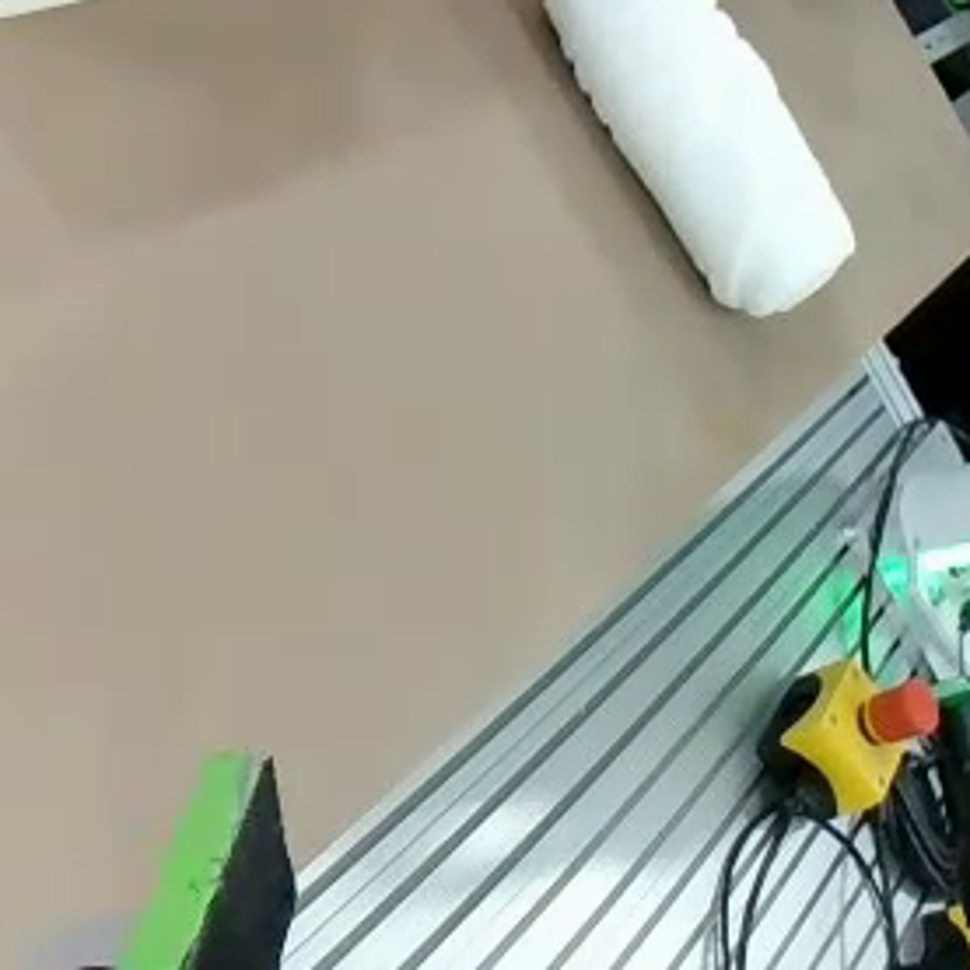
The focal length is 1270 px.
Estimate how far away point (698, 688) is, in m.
0.788
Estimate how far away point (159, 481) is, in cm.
40.4
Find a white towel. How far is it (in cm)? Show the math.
Location: (698, 113)
Opposite edges: (631, 170), (772, 80)
Size in the image = √((772 − 631)² + (170 − 80)²) = 167 px
Actual size ≈ 8.8 cm
Depth = focal length × actual size / size in the image = 1270 × 8.8 / 167 = 66.9 cm
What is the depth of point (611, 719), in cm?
72.4
